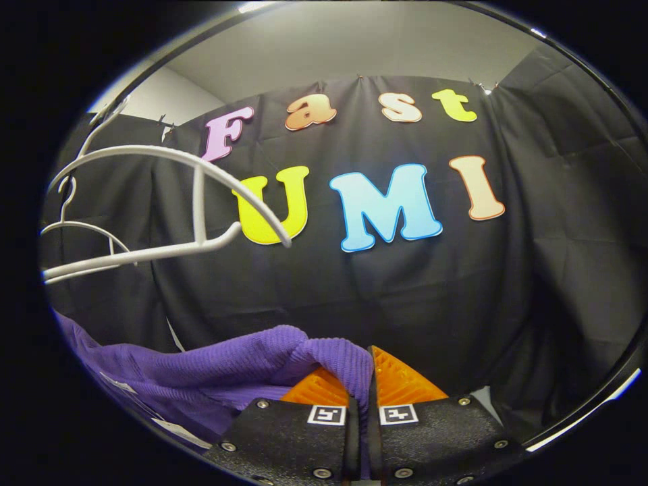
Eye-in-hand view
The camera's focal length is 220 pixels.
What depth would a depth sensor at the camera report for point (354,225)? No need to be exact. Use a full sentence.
By my estimate, point (354,225) is 74 cm from the camera.

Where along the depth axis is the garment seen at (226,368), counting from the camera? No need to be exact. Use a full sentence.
Relative to the camera, the garment seen at (226,368) sits at a depth of 12 cm.

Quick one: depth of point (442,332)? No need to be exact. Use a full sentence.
The range from the camera to point (442,332) is 65 cm.

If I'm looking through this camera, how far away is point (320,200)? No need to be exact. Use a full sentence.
The camera is separated from point (320,200) by 77 cm.

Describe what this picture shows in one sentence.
A fisheye view shows a black gripper with orange fingers holding purple ribbed fabric, with white hangers on the left and colorful letters spelling "Fast UMI" on a black curtain behind.

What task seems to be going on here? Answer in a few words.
Handling a purple garment near hangers

